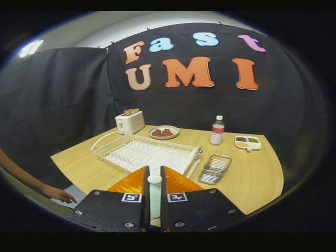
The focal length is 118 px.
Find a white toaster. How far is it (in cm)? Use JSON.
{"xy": [130, 122], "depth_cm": 76.8}
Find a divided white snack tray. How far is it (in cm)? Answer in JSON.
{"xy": [247, 142], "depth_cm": 44.8}
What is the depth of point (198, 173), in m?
0.38
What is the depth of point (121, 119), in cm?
75.2
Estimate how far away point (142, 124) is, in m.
0.89
